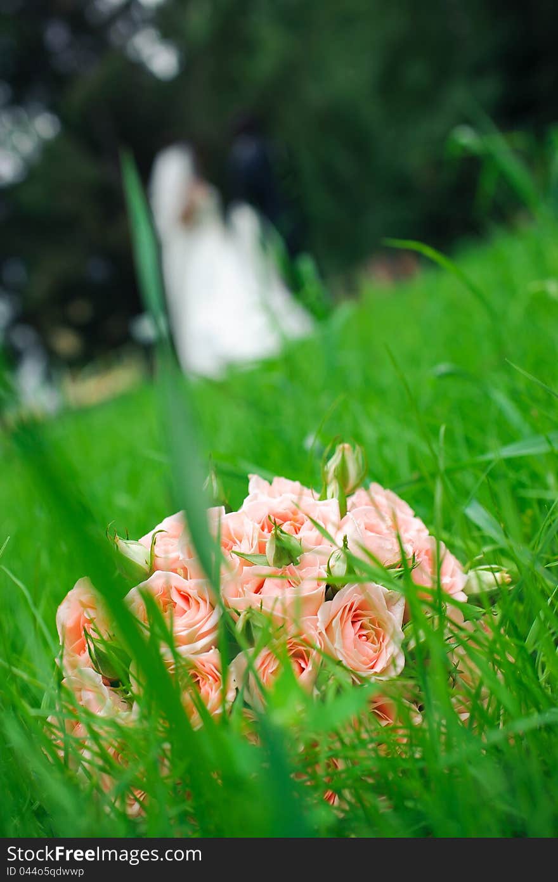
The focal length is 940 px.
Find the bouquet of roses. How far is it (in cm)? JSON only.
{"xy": [274, 602], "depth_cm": 40.8}
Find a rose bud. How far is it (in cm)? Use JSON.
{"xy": [343, 474], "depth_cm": 50.2}
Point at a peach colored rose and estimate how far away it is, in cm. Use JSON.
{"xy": [279, 587], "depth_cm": 43.7}
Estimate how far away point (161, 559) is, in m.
0.458
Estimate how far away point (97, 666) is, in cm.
43.7
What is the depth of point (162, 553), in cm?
46.4
